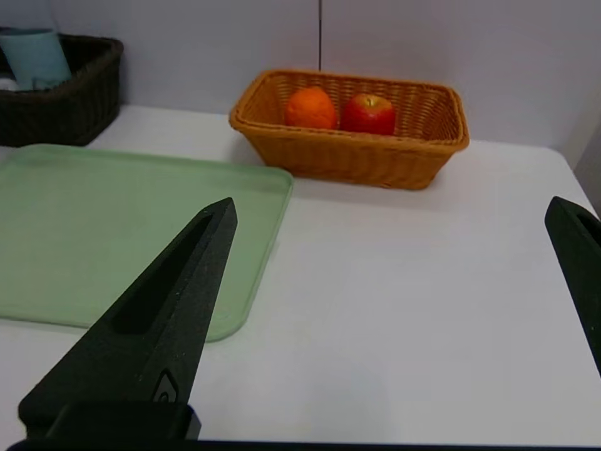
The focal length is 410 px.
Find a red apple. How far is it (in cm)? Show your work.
Location: (369, 113)
Endpoints: (343, 111), (395, 116)
Size in the image = √((395 − 343)² + (116 − 111)²) = 52 px
Physical size ≈ 7.0 cm
Depth = focal length × physical size / size in the image = 410 × 7.0 / 52 = 55.2 cm
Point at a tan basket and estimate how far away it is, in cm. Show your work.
Location: (399, 160)
Endpoints: (230, 116), (468, 141)
Size in the image = √((468 − 230)² + (141 − 116)²) = 239 px
Physical size ≈ 28.0 cm
Depth = focal length × physical size / size in the image = 410 × 28.0 / 239 = 48.0 cm
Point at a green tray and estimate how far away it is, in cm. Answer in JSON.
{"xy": [68, 217], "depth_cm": 45.4}
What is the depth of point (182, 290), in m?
0.088
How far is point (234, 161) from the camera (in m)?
0.571
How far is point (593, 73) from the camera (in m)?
0.585
